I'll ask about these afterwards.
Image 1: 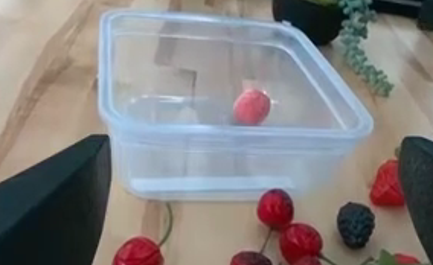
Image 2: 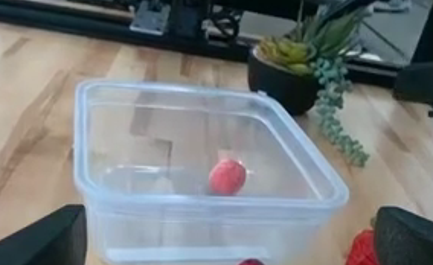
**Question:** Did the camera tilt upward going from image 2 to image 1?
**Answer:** no

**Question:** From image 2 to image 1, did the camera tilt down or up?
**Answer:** down

